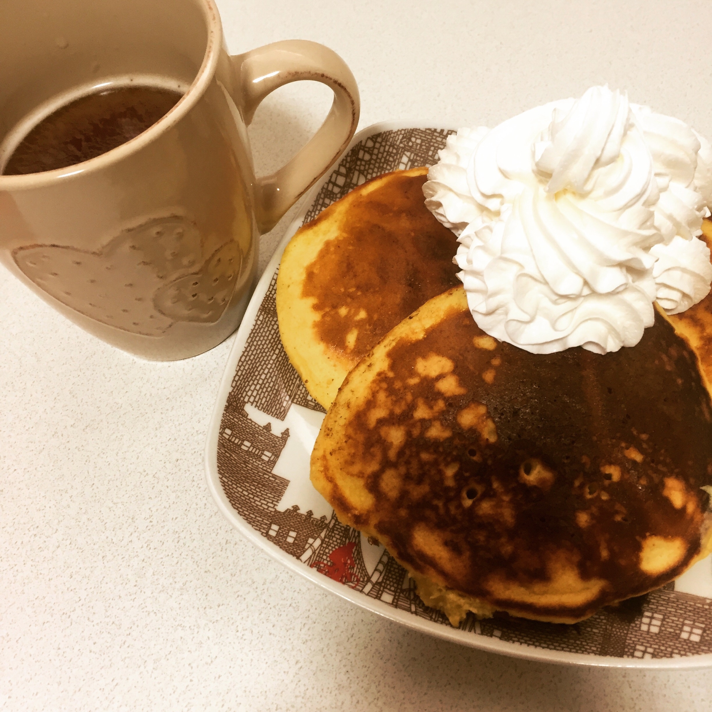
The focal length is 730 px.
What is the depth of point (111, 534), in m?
0.254
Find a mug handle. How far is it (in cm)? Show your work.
Position in the image: (322, 142)
Opposite edges: (268, 230), (299, 40)
Size in the image = √((299 − 268)² + (230 − 40)²) = 193 px
True size ≈ 6.0 cm
Depth = focal length × true size ÷ size in the image = 730 × 6.0 ÷ 193 = 22.7 cm
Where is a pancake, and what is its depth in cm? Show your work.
Position in the image: (360, 277)
Opposite edges: (296, 368), (426, 168)
Size in the image = √((426 − 296)² + (368 − 168)²) = 239 px
True size ≈ 8.2 cm
Depth = focal length × true size ÷ size in the image = 730 × 8.2 ÷ 239 = 25.0 cm
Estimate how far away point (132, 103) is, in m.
0.238
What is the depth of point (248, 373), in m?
0.248
